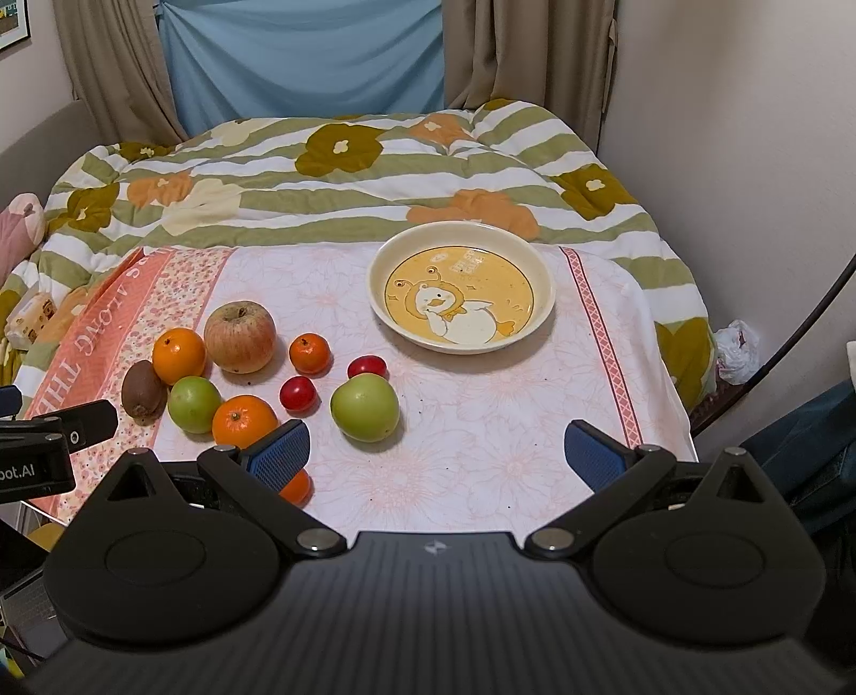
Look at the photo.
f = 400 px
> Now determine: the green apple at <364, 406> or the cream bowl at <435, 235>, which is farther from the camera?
The cream bowl
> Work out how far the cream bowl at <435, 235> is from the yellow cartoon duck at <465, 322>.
About 12.9 centimeters
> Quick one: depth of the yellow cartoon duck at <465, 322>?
About 40.4 centimeters
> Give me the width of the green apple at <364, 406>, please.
About 5.3 centimeters
